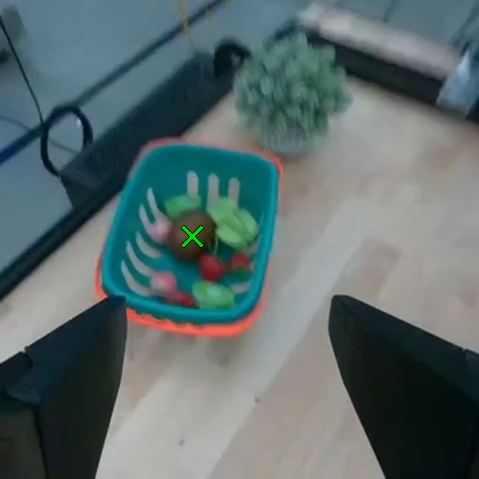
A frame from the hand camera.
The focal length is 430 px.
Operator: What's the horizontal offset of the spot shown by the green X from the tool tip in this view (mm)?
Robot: Looks like 12 millimeters left.
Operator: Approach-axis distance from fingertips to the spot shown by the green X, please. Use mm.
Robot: That'd be 372 millimeters.
